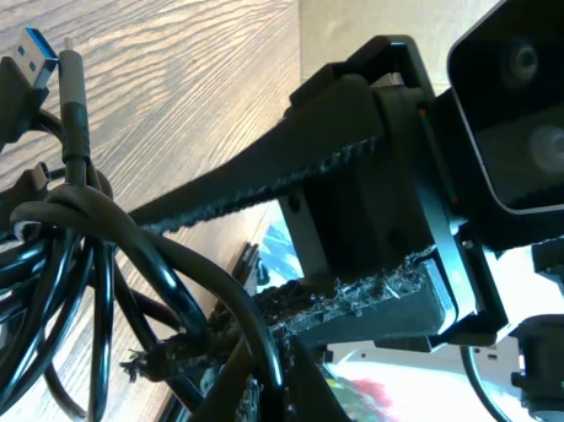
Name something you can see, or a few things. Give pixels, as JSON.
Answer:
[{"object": "blue-tongued plug", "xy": [36, 48]}]

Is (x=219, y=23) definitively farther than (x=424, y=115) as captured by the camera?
Yes

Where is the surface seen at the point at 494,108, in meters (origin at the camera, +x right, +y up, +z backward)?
(0.049, 0.024, -0.092)

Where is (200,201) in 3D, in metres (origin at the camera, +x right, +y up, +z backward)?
(-0.020, 0.002, -0.099)

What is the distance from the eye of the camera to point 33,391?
250 mm

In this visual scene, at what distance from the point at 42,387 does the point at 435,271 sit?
0.267 m

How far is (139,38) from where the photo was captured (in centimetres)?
31.3

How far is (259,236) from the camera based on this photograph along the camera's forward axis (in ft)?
2.294

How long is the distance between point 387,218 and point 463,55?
0.049 metres

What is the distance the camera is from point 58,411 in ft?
0.898

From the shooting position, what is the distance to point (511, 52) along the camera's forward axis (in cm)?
8.4

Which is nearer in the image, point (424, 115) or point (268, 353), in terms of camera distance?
point (268, 353)

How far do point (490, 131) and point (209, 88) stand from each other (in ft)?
1.285

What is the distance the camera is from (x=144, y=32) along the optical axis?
0.317m

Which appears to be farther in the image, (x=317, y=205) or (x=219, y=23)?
(x=219, y=23)

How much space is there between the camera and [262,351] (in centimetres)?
7.5

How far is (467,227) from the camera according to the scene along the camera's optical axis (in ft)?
0.391

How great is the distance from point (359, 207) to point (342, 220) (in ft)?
0.038
